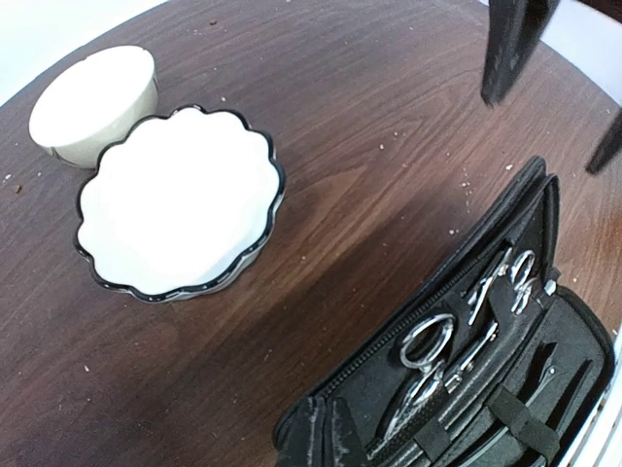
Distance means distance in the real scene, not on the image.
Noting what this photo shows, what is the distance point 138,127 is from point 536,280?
306 mm

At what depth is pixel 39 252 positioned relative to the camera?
8.05 inches

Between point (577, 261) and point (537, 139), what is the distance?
0.457ft

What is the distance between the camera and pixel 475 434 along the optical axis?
16.3cm

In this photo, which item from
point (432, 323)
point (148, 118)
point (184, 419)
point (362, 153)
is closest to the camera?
point (432, 323)

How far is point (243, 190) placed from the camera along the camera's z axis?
18.7 centimetres

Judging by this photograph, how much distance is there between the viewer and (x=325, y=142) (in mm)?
259

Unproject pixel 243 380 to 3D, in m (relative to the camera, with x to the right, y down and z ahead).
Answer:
(-0.046, 0.083, 0.183)

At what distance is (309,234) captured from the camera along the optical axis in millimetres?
225

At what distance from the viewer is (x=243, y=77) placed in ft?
0.95

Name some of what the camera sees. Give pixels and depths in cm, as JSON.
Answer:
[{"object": "open zip case", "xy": [573, 330], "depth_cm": 18.9}, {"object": "round bowl", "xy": [92, 92], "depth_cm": 19.7}, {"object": "worktop", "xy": [389, 118], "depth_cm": 27.6}, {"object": "scalloped dish", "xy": [181, 209], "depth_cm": 18.1}]

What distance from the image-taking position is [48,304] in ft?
0.62

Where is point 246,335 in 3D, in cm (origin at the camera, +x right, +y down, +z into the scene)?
(-4.5, 5.7, 19.5)

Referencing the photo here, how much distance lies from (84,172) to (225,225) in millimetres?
178

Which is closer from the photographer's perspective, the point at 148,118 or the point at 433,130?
the point at 148,118

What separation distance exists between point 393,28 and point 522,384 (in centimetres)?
40.7

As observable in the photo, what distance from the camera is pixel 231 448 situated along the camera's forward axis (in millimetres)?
165

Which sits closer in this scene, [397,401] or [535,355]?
[397,401]
